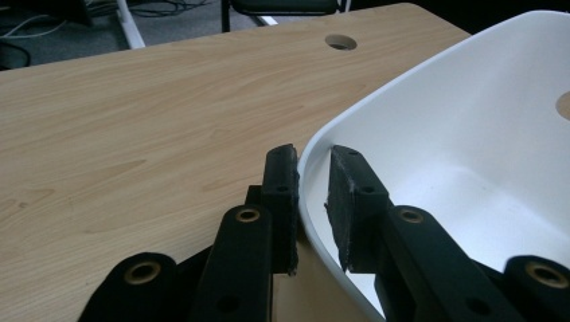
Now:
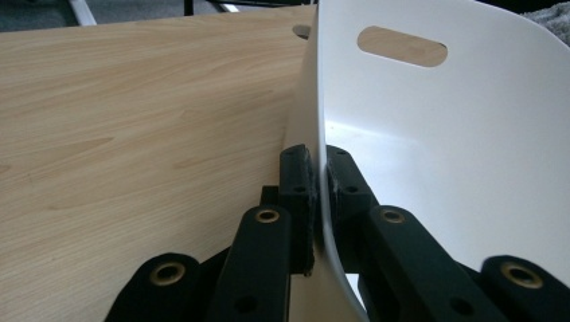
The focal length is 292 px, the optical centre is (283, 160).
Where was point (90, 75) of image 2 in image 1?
[128, 98]
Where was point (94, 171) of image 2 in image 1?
[128, 193]
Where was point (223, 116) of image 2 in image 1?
[253, 134]
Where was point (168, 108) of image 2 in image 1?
[199, 127]
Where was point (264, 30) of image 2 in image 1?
[296, 42]
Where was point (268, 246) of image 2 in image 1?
on the gripper
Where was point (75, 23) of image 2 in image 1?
[125, 43]
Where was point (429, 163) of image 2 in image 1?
[479, 182]
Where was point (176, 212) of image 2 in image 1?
[204, 237]
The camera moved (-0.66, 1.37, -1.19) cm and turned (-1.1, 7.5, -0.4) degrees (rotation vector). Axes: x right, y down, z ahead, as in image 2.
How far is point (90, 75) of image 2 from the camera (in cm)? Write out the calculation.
Same point in image 1: (128, 98)
Lens distortion: small
Without the rotation = (128, 98) rotated by (1.1, -7.5, 0.4) degrees = (75, 85)
Shift in x = 75 − 90 = -15 px
Pixels from centre = 75 − 283 = -208 px
Depth = (focal length × move right − pixels from centre × move ahead) ÷ shift = (292 × (-0.66) − (-208) × (-1.19)) ÷ (-15) = (-192.72 − 247.52) ÷ (-15) = -440.24 ÷ (-15) = 29.3 cm
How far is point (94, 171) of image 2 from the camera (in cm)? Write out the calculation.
Same point in image 1: (128, 193)
Lens distortion: small
Without the rotation = (128, 193) rotated by (1.1, -7.5, 0.4) degrees = (75, 189)
Shift in x = 75 − 94 = -19 px
Pixels from centre = 75 − 283 = -208 px
Depth = (focal length × move right − pixels from centre × move ahead) ÷ shift = (292 × (-0.66) − (-208) × (-1.19)) ÷ (-19) = (-192.72 − 247.52) ÷ (-19) = -440.24 ÷ (-19) = 23.2 cm
